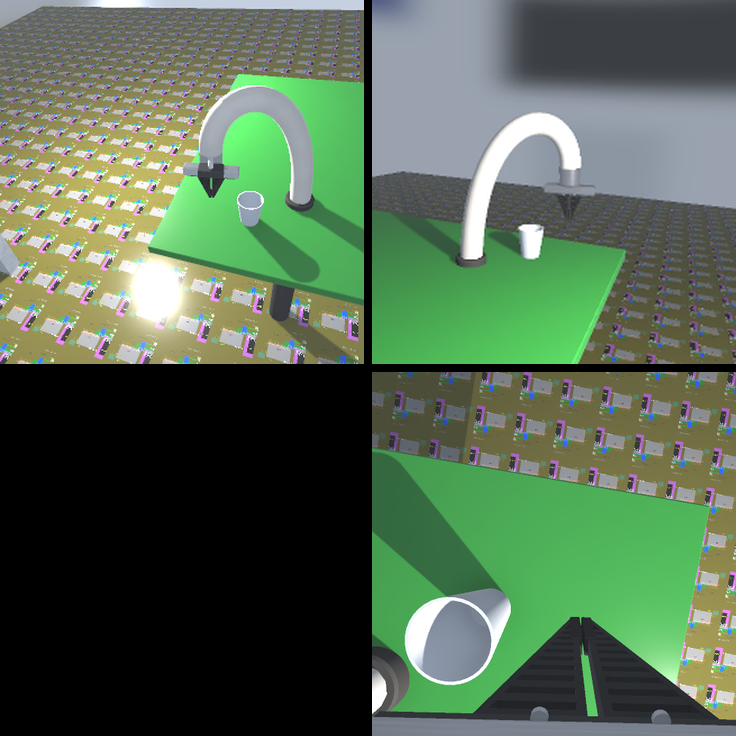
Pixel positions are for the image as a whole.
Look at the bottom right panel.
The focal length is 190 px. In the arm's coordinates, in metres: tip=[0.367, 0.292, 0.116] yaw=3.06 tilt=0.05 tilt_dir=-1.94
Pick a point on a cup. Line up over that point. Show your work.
Cup: at (456, 635)
Spot straight below the gripper: (573, 588)
Offset right in the image ≈ -0.134 m
Offset up in the image ≈ -0.049 m
Image right, in the arm's axes = (cos(yaw), sin(yaw)) = (cos(3.06), sin(3.06)) = (-0.997, 0.082)
Image up, in the arm's axes = (-sin(yaw), cos(yaw)) = (-0.082, -0.997)
Move = offset right × image right + offset up × image up = -0.134 × (-0.997, 0.082) + (-0.049) × (-0.082, -0.997) = (0.138, 0.038) m
New position = tip + move = (0.367, 0.292) + (0.138, 0.038) = (0.505, 0.330) m
Length of the move = √(0.138² + 0.038²) = 0.143 m
Lined up before moving (within 0.02 m)? 0.143 ≥ 0.02, so no
